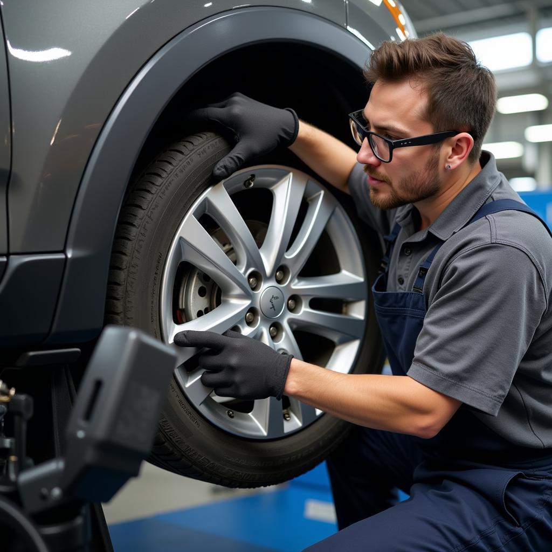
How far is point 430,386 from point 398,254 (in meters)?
0.40

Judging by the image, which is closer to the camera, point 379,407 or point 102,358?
point 102,358

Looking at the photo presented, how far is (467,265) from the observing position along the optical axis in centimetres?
124

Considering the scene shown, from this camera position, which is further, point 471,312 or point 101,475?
point 471,312

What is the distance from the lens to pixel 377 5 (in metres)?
1.62

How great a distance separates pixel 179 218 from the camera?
48.0 inches

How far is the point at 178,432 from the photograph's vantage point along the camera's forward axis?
4.04ft

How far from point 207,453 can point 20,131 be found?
2.32 ft

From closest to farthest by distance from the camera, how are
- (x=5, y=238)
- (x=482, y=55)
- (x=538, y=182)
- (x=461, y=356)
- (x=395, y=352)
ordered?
(x=5, y=238) < (x=461, y=356) < (x=395, y=352) < (x=482, y=55) < (x=538, y=182)

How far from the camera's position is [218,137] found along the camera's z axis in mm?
1311

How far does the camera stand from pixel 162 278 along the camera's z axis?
1.21 m

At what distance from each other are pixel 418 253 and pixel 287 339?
0.36 metres

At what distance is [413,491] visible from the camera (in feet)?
4.71

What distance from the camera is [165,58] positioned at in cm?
111

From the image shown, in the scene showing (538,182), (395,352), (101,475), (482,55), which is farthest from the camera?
(538,182)

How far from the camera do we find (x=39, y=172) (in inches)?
38.2

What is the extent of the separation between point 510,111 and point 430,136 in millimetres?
11610

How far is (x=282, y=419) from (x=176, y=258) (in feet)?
1.54

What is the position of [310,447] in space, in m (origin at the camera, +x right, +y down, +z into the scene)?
(0.08, 0.41, 1.51)

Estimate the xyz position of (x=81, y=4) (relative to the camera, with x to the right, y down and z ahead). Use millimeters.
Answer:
(-307, -430, 1012)

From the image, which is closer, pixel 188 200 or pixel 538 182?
pixel 188 200

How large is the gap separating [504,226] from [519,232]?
1.3 inches

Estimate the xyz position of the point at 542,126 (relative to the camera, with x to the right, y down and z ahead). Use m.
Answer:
(4.97, -2.78, 11.92)
